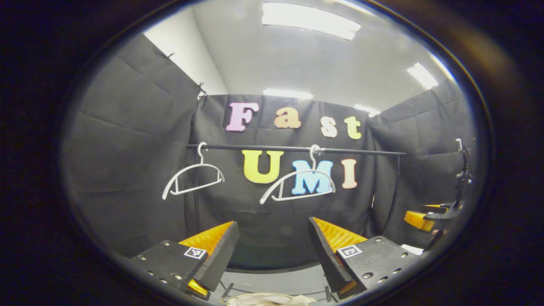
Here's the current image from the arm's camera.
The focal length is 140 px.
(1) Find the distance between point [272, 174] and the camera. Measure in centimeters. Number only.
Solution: 106.3
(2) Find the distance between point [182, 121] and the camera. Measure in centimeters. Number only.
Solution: 101.9
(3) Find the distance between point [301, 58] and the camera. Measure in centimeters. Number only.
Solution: 174.3
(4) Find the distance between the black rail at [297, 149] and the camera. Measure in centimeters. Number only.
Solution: 51.0
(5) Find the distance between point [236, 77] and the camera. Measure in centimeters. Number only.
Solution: 236.5
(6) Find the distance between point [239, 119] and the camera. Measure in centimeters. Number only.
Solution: 122.8
